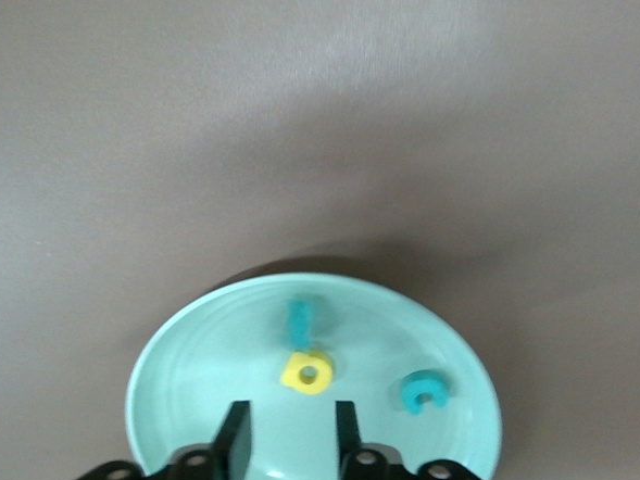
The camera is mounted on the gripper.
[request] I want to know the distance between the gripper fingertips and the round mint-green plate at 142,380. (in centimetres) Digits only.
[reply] 9.9
